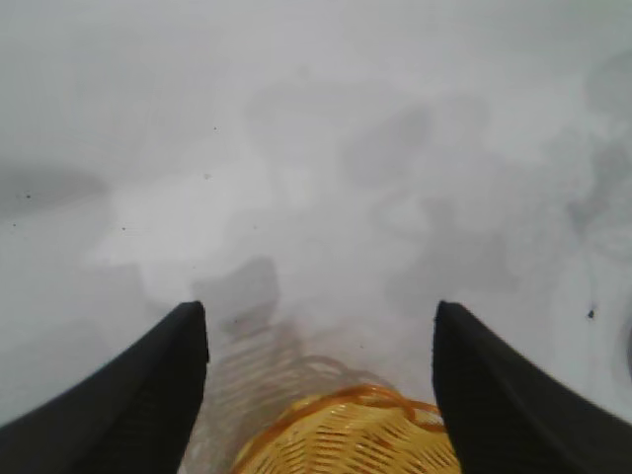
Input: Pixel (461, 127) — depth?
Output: approx. 29.4 centimetres
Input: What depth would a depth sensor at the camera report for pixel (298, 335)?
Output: approx. 24.8 centimetres
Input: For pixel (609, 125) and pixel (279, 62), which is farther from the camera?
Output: pixel (609, 125)
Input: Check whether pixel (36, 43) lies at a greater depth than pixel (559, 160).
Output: no
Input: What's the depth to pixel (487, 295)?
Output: approx. 29.1 centimetres
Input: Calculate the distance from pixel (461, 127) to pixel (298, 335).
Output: approx. 15.0 centimetres
